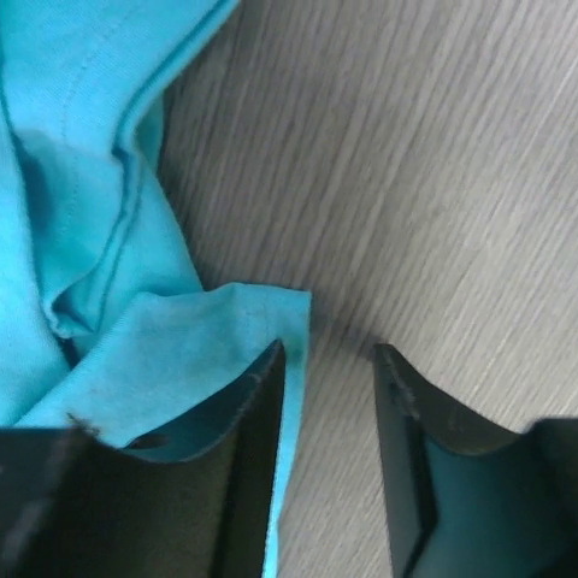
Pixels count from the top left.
Question: What's the sideways correction so the jaws line up with the turquoise cloth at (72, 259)? Answer in m. Digits only. Use signs: + is right.
Answer: -0.07

